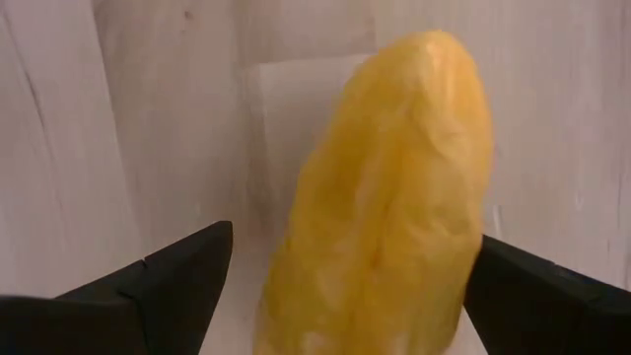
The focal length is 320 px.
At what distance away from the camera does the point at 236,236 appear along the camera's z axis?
0.119 metres

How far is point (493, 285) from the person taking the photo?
81 mm

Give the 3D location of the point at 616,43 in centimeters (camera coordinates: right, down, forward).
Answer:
(10.4, -4.6, 10.9)

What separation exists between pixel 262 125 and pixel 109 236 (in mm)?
71

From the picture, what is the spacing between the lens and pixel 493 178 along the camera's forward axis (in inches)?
4.56

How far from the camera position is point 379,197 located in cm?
7.1

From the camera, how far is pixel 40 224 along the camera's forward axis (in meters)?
0.118

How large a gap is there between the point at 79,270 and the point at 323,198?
0.106m

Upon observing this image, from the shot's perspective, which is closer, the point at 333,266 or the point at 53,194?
the point at 333,266

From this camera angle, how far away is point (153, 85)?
110 millimetres

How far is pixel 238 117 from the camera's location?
0.112m

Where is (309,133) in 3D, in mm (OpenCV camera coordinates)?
(-1, -16, 113)

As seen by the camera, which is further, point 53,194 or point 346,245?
point 53,194

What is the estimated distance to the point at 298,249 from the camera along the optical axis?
0.080 metres

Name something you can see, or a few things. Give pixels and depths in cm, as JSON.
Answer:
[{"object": "yellow-orange fruit", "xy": [394, 198], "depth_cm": 7.0}]

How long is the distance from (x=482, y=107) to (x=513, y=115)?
0.171 ft

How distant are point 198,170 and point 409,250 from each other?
0.079m
